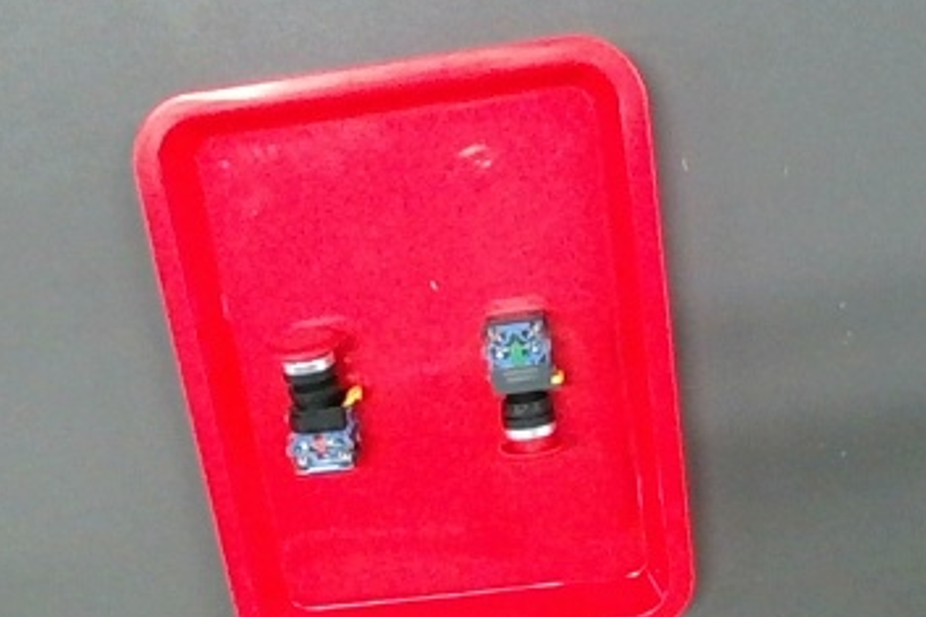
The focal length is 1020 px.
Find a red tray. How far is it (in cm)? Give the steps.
Location: (376, 203)
Edges: (187, 395), (670, 326)
Span in pixels = √((670 - 187)² + (395 - 326)²) = 488 px
Real span ≈ 26.6 cm
Distance from the camera = focal length · real span / span in pixels = 1020 · 26.6 / 488 = 55.6 cm
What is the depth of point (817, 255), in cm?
54.8
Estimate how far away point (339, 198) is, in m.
0.549
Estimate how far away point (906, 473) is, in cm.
57.7
